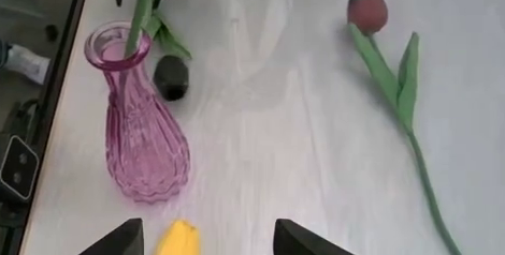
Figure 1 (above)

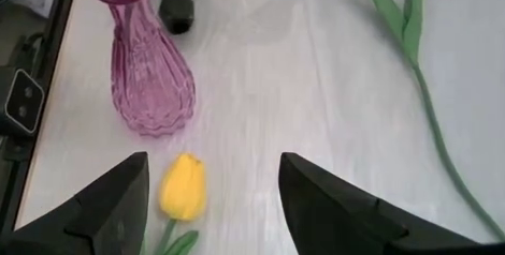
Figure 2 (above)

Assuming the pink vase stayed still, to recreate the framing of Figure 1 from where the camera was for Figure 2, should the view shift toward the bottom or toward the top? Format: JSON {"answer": "toward the top"}
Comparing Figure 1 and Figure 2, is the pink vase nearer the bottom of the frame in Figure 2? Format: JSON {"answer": "no"}
